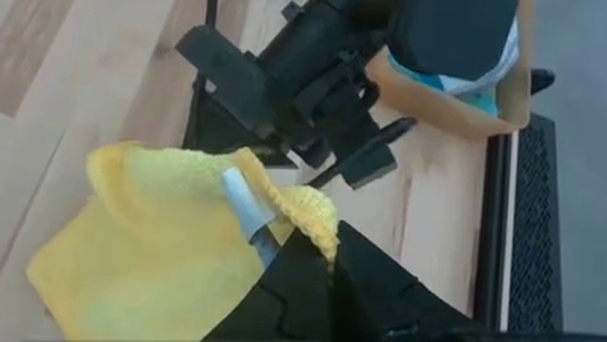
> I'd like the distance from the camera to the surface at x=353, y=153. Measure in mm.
Roughly 303 mm from the viewpoint.
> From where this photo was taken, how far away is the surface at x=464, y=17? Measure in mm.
Maybe 241 mm.
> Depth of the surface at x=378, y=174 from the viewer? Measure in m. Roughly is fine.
Approximately 0.31 m.
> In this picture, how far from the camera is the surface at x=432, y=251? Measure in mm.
About 547 mm.
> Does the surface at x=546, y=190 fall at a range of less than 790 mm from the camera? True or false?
false
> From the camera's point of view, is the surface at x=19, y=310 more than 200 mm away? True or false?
true
